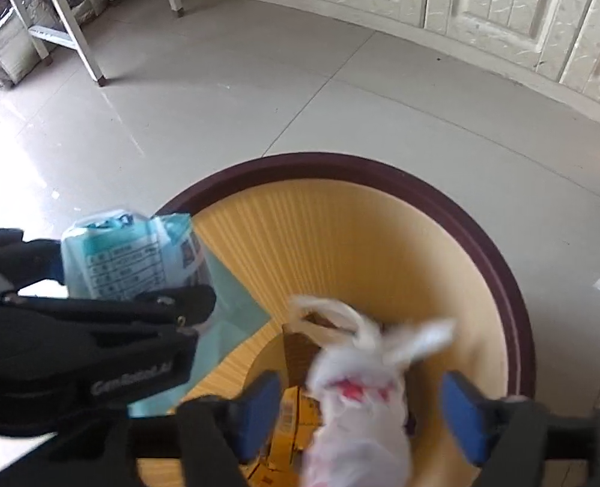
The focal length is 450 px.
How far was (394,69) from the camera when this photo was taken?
1.027 m

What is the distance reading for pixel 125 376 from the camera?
120 millimetres

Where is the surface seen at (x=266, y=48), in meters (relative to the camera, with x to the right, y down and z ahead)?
(-0.102, -0.523, 1.125)

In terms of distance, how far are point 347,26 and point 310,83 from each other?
25.1cm

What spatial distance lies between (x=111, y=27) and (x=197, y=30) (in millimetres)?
391

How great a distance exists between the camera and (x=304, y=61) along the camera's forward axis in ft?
3.543

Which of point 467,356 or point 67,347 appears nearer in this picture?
point 67,347

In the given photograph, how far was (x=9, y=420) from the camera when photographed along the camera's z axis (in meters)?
0.093

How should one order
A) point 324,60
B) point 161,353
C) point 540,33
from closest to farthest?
point 161,353
point 540,33
point 324,60

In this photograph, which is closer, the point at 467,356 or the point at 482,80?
the point at 467,356

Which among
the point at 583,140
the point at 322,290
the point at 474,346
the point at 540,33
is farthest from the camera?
the point at 583,140

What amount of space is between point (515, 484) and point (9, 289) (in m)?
0.161

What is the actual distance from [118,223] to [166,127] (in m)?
0.941

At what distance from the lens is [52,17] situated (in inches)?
48.67

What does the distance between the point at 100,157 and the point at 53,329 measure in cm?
104.8

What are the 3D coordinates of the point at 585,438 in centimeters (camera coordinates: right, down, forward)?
(5.6, 3.9, 6.9)

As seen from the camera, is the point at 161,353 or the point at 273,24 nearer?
the point at 161,353

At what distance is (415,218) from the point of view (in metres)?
0.272

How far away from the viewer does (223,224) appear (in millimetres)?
306

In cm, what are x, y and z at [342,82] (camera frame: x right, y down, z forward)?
(9.2, -38.9, 102.7)

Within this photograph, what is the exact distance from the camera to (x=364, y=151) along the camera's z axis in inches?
36.30

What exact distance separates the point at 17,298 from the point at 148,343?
53mm

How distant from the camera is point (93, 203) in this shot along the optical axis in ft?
3.187
